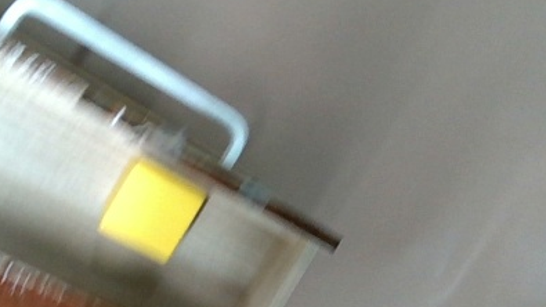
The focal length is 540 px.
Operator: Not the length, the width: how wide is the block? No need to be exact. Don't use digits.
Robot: Five centimetres.
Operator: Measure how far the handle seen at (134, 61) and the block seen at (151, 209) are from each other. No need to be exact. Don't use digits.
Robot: Nineteen centimetres.
